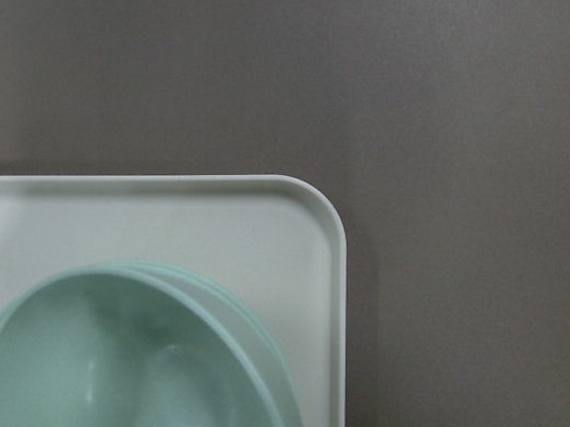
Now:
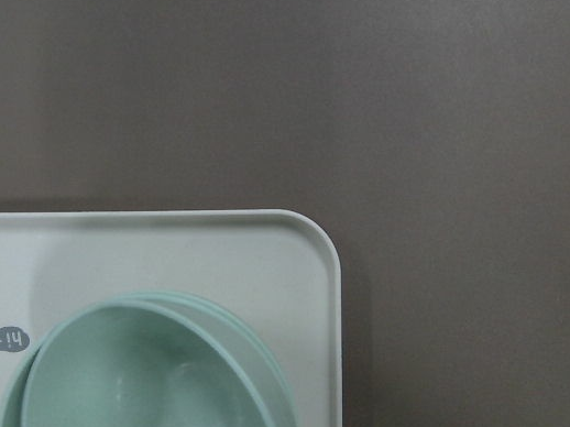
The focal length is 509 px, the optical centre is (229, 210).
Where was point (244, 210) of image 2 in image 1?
[239, 176]
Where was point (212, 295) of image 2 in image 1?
[200, 272]
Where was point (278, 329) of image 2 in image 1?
[275, 311]
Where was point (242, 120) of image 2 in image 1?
[238, 75]
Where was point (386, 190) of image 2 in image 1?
[398, 156]
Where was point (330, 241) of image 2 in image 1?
[335, 211]
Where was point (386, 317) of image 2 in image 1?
[396, 298]
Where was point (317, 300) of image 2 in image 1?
[319, 279]
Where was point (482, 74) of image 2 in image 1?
[507, 28]
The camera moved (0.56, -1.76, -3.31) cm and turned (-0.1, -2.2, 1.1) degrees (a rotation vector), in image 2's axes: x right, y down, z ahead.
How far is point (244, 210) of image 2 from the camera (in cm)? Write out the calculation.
In image 1: (239, 176)
Lens distortion: small
Without the rotation = (239, 176) rotated by (0.1, 2.2, -1.1) degrees = (258, 175)
Parallax in y = 175 - 210 = -35 px
Pixels from centre = 175 - 210 = -35 px
Depth = (focal length · move down - pixels from centre · move ahead) / parallax = (509 · (-1.76) - (-35) · (-3.31)) / (-35) = (-895.84 - 115.85) / (-35) = -1011.69 / (-35) = 28.9 cm
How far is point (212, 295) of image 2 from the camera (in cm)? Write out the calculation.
In image 1: (200, 272)
Lens distortion: small
Without the rotation = (200, 272) rotated by (0.1, 2.2, -1.1) degrees = (221, 271)
Parallax in y = 271 - 295 = -24 px
Pixels from centre = 271 - 210 = 61 px
Depth = (focal length · move down - pixels from centre · move ahead) / parallax = (509 · (-1.76) - 61 · (-3.31)) / (-24) = (-895.84 - (-201.91)) / (-24) = -693.93 / (-24) = 28.9 cm
